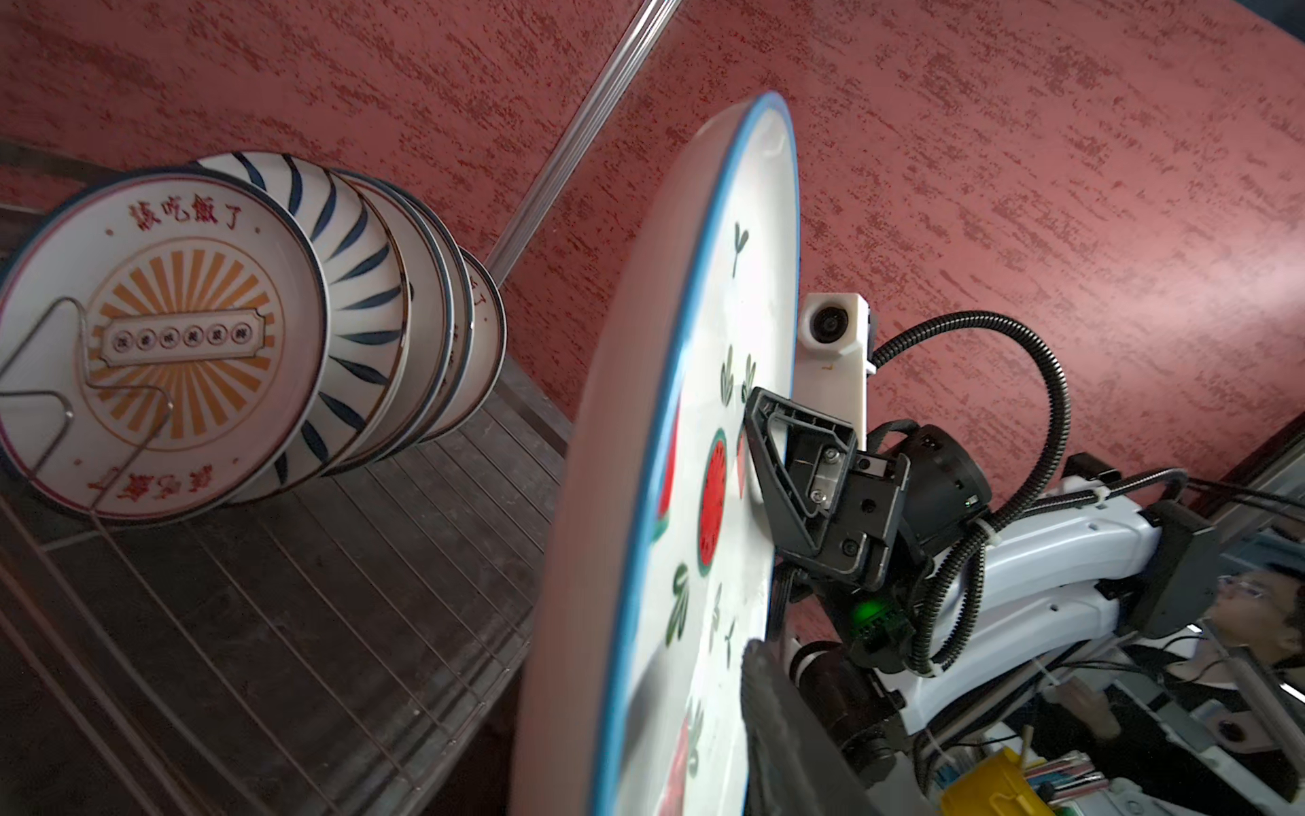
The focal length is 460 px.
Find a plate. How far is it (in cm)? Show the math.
Pixel: (183, 259)
Opposite edges: (164, 168), (164, 520)
Span in the image = 520 - 168 = 352 px
Real span: about 17.9 cm
Distance from the camera = focal length * real span / span in the image = 460 * 17.9 / 352 = 23.4 cm
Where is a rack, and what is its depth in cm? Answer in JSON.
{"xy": [274, 655], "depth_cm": 25.8}
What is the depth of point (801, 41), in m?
0.70
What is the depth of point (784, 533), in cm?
21.1
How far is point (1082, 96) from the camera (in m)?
0.59
